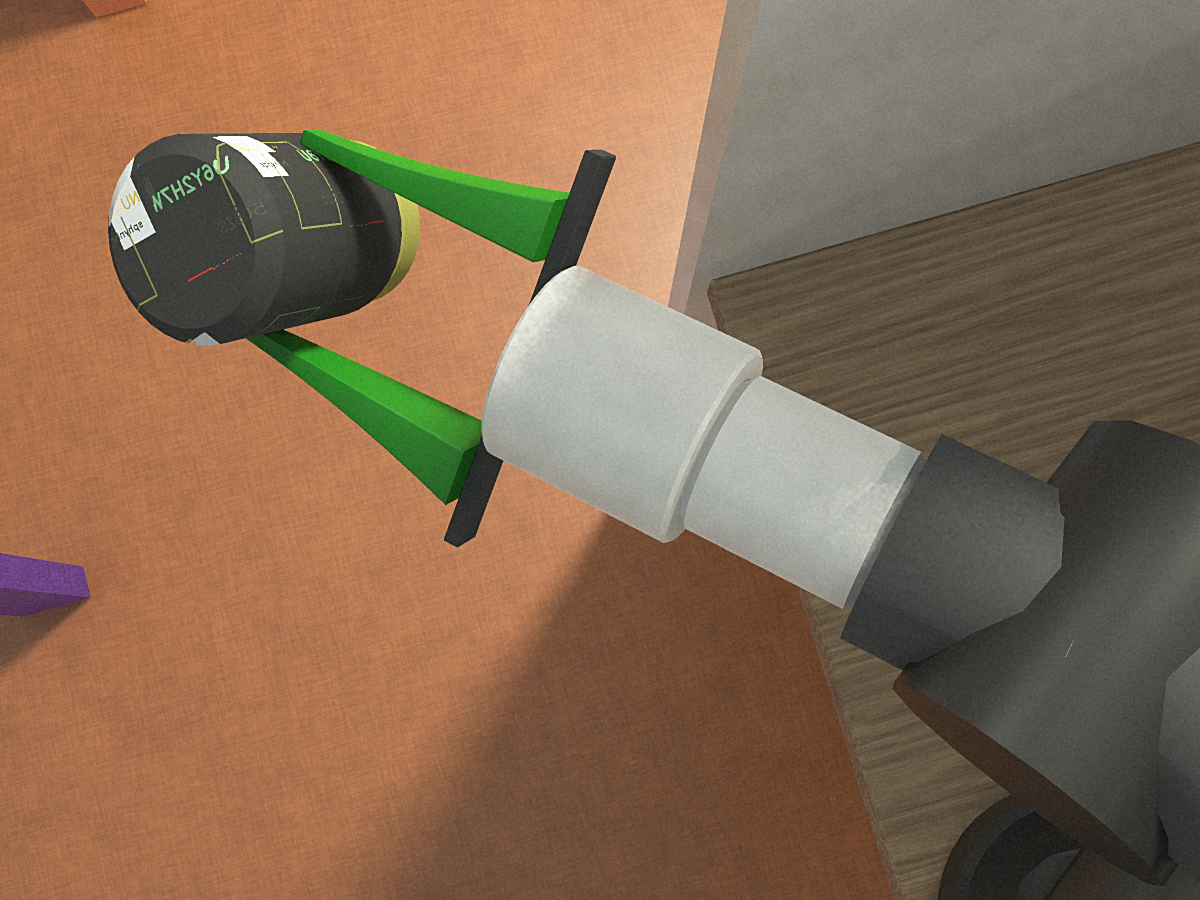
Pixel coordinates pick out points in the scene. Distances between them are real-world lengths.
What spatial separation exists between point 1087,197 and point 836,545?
0.378 meters

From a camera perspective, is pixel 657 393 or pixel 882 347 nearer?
pixel 657 393

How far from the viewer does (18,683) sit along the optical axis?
4.763 ft

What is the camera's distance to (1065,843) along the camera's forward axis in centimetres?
61.5

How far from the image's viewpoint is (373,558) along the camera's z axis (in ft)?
4.822

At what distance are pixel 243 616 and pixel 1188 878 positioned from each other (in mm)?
1117

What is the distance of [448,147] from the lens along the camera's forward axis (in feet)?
5.029

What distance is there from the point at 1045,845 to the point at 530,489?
0.915m

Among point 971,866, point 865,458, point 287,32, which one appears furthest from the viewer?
point 287,32

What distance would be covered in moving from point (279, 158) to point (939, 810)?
42.3cm

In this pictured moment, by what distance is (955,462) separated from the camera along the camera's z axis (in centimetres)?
38.9

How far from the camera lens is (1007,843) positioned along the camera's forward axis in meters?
0.615

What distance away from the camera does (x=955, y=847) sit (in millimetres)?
642

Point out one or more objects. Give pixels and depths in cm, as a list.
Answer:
- jar (252, 236): 41.2 cm

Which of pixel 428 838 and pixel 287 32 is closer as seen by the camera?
pixel 428 838

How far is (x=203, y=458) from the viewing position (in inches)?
58.46

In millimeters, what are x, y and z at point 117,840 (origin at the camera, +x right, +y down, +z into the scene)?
(-490, 396, 1430)

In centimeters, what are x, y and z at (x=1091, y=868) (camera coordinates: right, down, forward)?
(18.7, 15.9, 53.5)
